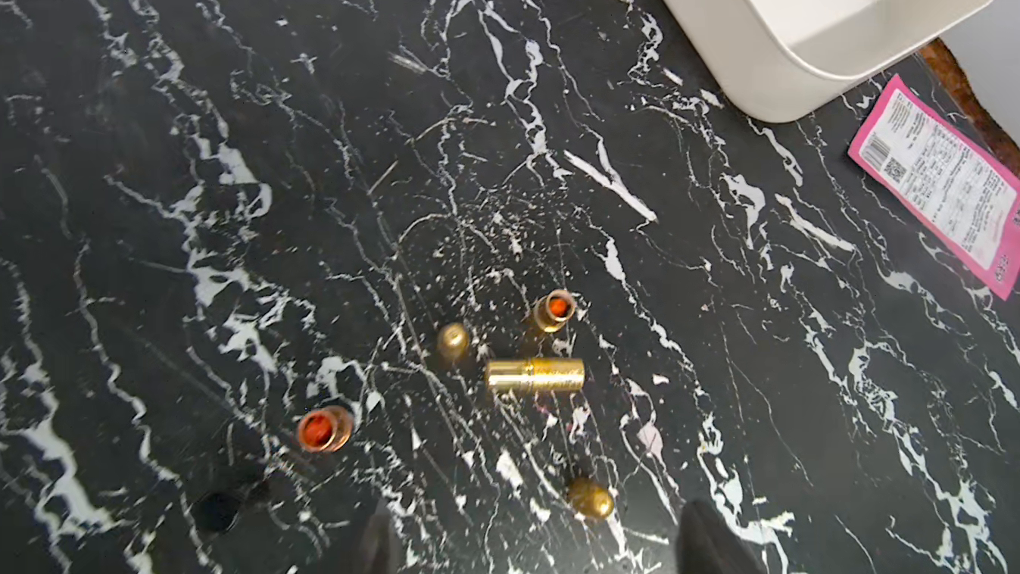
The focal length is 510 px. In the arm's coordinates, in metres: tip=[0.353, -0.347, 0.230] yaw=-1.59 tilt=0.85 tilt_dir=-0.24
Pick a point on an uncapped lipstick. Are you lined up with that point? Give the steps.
Uncapped lipstick: pixel (553, 311)
Where the gripper would land, going straight down: (453, 471)
Error right in the picture ≈ 0.046 m
Error up in the picture ≈ 0.078 m
Picture right, in the arm's axes = (cos(yaw), sin(yaw)) = (cos(-1.59), sin(-1.59)) = (-0.019, -1.000)
Picture up, in the arm's axes = (-sin(yaw), cos(yaw)) = (1.000, -0.019)
Move = error right · picture right + error up · picture up = 0.046 · (-0.019, -1.000) + 0.078 · (1.000, -0.019) = (0.077, -0.047) m
New position = tip + move = (0.353, -0.347) + (0.077, -0.047) = (0.430, -0.394) m
Length of the move = √(0.077² + (-0.047)²) = 0.090 m
Lined up (within 0.02 m)? 0.090 ≥ 0.02, so no
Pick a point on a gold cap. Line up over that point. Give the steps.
Gold cap: pixel (590, 497)
Where the gripper would land, going straight down: (453, 471)
Error right in the picture ≈ 0.071 m
Error up in the picture ≈ -0.012 m
Picture right, in the arm's axes = (cos(yaw), sin(yaw)) = (cos(-1.59), sin(-1.59)) = (-0.019, -1.000)
Picture up, in the arm's axes = (-sin(yaw), cos(yaw)) = (1.000, -0.019)
Move = error right · picture right + error up · picture up = 0.071 · (-0.019, -1.000) + (-0.012) · (1.000, -0.019) = (-0.013, -0.071) m
New position = tip + move = (0.353, -0.347) + (-0.013, -0.071) = (0.340, -0.418) m
Length of the move = √((-0.013)² + (-0.071)²) = 0.072 m
Already lined up (within 0.02 m)? 0.072 ≥ 0.02, so no
